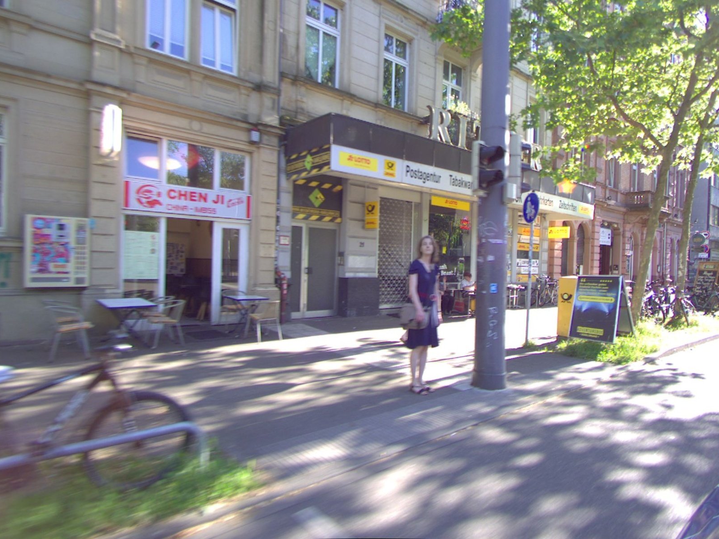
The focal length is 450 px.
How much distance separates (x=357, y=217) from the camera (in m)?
11.4

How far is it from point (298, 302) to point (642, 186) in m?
21.5

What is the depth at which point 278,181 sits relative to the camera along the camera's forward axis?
9887mm

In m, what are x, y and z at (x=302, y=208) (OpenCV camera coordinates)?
(-1.34, -1.41, 10.63)

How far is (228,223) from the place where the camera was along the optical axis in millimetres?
9471

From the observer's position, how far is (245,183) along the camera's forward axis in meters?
9.68

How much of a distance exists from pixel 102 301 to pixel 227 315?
2.52 metres

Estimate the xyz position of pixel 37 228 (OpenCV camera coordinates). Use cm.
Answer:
(-507, -62, 718)

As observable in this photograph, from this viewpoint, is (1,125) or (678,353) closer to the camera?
(1,125)

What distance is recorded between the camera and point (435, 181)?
10.5 metres

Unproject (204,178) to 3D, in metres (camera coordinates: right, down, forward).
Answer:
(-4.41, -2.50, 12.81)

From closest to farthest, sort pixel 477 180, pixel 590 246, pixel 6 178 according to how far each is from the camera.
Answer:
pixel 477 180 < pixel 6 178 < pixel 590 246

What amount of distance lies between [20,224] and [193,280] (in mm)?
4386

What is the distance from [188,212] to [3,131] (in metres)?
2.97

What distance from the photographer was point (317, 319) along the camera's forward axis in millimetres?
10629

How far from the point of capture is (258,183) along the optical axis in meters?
9.58

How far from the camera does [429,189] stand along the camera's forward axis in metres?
12.7

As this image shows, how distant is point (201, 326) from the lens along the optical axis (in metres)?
9.11

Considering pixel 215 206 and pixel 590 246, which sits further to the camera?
pixel 590 246

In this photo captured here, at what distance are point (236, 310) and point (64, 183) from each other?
3.55 meters

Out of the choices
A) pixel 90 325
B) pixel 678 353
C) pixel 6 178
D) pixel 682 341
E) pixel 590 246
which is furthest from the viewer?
pixel 590 246

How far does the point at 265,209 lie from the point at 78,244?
11.4 feet

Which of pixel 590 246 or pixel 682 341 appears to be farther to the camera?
pixel 590 246
